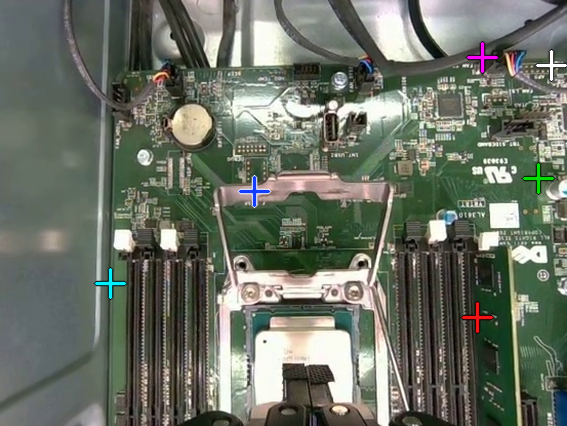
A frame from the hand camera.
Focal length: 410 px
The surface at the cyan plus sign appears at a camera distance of 19 centimetres.
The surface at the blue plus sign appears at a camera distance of 14 centimetres.
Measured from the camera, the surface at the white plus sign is 19 centimetres away.
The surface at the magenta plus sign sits 19 centimetres from the camera.
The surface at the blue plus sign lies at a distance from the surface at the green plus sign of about 14 centimetres.
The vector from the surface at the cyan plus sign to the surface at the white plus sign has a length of 23 centimetres.
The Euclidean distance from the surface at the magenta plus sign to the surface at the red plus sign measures 12 centimetres.
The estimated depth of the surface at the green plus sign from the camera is 19 centimetres.
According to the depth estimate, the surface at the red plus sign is 18 centimetres from the camera.
